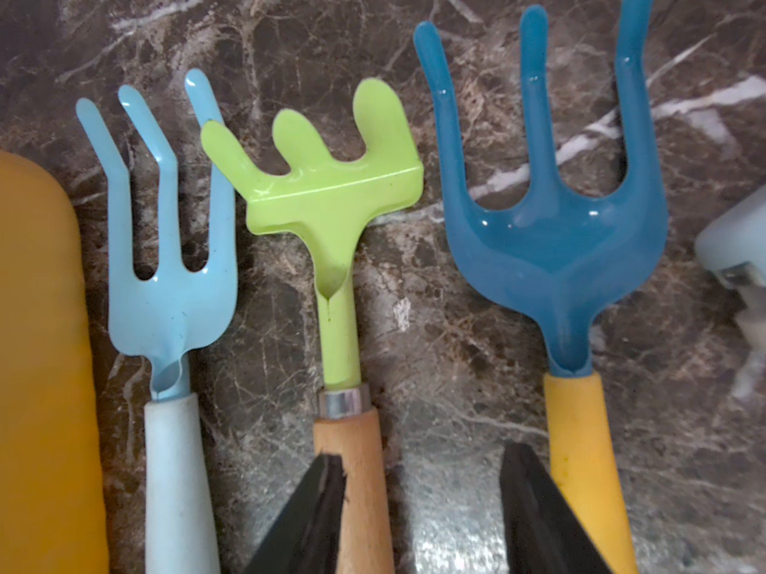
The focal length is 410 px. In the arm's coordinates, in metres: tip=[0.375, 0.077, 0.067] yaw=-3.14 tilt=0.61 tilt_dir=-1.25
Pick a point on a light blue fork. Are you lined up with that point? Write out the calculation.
Light blue fork: at (171, 312)
Spot straight below the gripper: (444, 413)
Error right in the picture: about -0.109 m
Error up in the picture: about 0.032 m
Picture right, in the arm's axes = (cos(yaw), sin(yaw)) = (cos(-3.14), sin(-3.14)) = (-1.000, -0.002)
Picture up, in the arm's axes = (-sin(yaw), cos(yaw)) = (0.002, -1.000)
Move = error right * picture right + error up * picture up = -0.109 * (-1.000, -0.002) + 0.032 * (0.002, -1.000) = (0.109, -0.032) m
New position = tip + move = (0.375, 0.077) + (0.109, -0.032) = (0.484, 0.045) m
Length of the move = sqrt(0.109^2 + (-0.032)^2) = 0.114 m
Lined up (within 0.02 m)? 0.114 >= 0.02, so no
